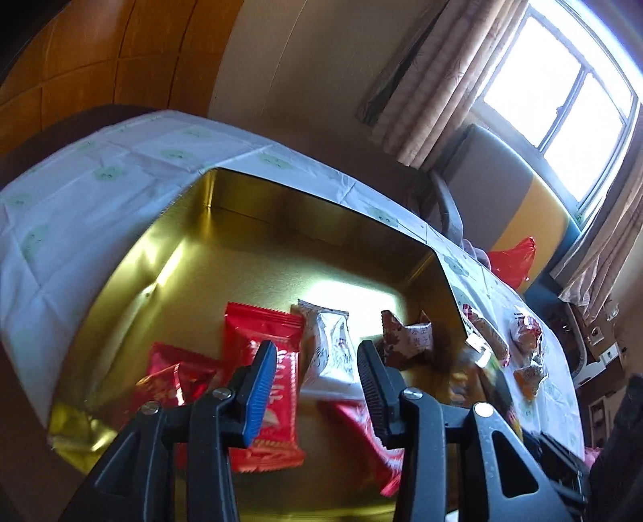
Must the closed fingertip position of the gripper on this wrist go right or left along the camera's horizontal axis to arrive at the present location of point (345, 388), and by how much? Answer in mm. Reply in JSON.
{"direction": "right", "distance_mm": 21}

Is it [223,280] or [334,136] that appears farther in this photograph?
[334,136]

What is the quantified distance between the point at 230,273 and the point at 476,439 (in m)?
0.213

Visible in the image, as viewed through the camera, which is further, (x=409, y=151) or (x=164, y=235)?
(x=409, y=151)

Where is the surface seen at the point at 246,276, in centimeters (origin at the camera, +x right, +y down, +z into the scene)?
(-6.4, -0.4, 21.7)

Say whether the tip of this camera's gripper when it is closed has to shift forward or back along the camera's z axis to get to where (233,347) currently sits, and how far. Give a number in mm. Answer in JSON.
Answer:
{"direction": "forward", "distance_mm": 23}

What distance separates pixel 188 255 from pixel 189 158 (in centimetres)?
21.8

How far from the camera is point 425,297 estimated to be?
269mm

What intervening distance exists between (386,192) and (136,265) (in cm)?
136.7

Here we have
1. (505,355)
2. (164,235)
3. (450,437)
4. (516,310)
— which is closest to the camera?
(450,437)

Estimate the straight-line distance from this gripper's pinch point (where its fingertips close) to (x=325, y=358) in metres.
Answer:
0.041

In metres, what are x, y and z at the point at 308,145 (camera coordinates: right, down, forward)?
(-0.051, -0.789, 1.280)

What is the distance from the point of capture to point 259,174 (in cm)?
34.6

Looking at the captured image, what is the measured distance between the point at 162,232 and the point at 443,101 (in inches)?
42.18

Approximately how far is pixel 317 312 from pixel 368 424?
0.308 feet

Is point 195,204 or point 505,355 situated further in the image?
point 505,355

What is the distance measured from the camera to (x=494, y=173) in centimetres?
81.1

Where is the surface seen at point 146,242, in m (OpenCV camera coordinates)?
(-0.126, -0.028, 0.149)

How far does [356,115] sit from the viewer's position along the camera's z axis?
1.077 m

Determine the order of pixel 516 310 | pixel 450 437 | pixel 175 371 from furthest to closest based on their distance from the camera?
pixel 516 310 > pixel 175 371 > pixel 450 437

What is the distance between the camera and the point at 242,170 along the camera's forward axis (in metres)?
0.338

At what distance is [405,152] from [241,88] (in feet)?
3.633

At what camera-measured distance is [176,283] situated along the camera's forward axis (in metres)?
0.184

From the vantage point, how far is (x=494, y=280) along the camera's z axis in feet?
1.486

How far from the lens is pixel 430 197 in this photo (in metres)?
1.054

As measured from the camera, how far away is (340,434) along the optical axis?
0.156 metres

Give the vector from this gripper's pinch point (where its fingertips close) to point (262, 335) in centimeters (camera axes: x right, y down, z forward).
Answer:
(-3.8, 0.4, 3.8)
